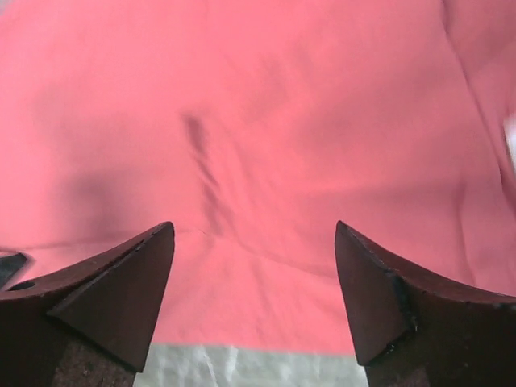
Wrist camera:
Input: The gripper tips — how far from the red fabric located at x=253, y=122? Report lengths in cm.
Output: about 11.1 centimeters
